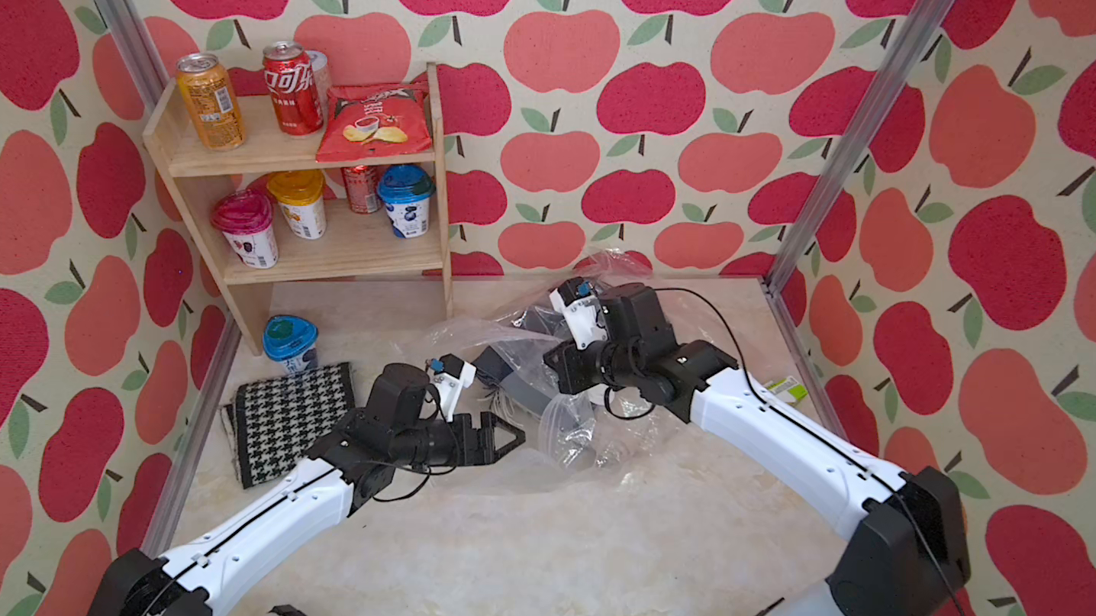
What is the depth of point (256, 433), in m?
0.949
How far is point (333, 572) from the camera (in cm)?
84.8
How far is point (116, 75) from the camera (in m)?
0.881
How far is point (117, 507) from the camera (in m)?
0.857
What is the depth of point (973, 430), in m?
0.765
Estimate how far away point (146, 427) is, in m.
0.892
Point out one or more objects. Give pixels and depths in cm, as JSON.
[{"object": "orange soda can", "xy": [214, 107], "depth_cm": 74.6}, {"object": "yellow lid cup", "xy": [299, 194], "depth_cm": 92.8}, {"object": "small red can", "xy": [359, 182], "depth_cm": 98.2}, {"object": "red cola can", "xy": [289, 75], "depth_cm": 75.1}, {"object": "blue lid cup on shelf", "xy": [405, 191], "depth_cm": 93.9}, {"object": "pink lid cup", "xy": [246, 218], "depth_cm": 87.9}]
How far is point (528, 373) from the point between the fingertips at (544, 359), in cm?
6.3
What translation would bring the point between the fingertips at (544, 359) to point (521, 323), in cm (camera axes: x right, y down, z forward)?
-2.7, -5.5, 9.8
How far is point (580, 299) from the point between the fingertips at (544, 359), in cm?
13.7
